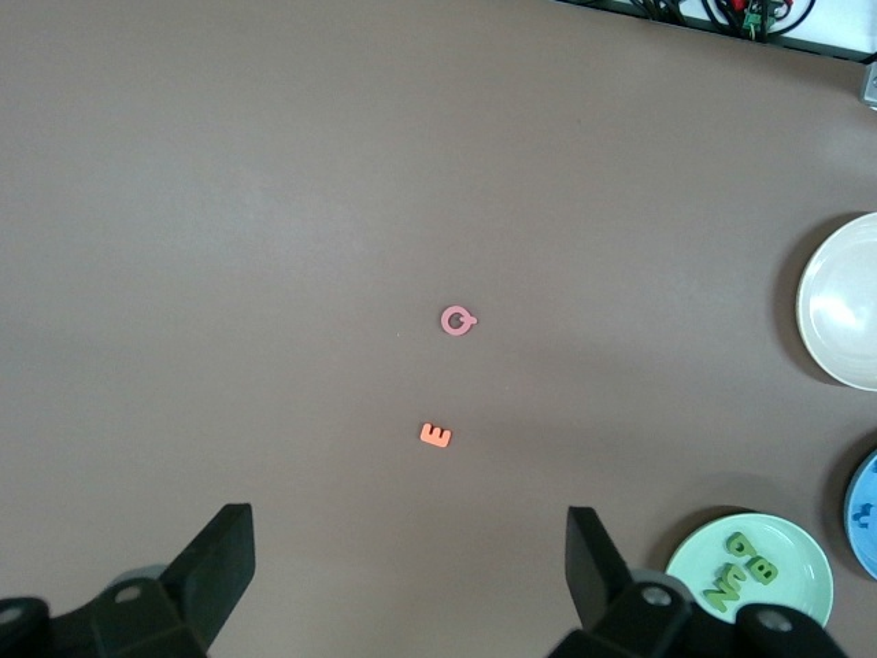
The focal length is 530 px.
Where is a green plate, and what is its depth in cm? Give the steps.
Pixel: (744, 558)
Opposite edges: (669, 565), (829, 570)
Apparent size = √((829 − 669)² + (570 − 565)²) = 160 px
Actual size ≈ 18.3 cm
Distance = focal length × actual size ÷ apparent size = 530 × 18.3 ÷ 160 = 60.6 cm
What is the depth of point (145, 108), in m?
0.569
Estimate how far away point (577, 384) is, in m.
0.604
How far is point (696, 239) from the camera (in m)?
0.589
